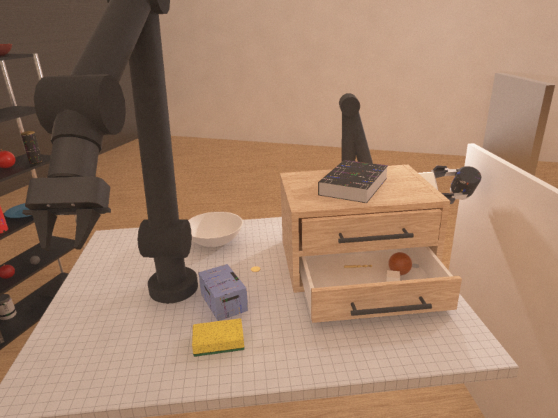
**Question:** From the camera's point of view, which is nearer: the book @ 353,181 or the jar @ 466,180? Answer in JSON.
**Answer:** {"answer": "book"}

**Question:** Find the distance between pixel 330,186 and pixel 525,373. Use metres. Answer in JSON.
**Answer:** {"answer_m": 0.773}

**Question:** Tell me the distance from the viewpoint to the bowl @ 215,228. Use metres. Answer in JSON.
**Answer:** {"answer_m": 1.350}

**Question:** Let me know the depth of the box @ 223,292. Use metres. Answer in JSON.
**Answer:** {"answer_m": 0.950}

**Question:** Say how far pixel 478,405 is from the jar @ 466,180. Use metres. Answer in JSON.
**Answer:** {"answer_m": 0.781}

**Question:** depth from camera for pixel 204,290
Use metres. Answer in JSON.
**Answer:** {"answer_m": 1.010}

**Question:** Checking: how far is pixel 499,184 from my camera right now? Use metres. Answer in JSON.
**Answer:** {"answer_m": 1.248}

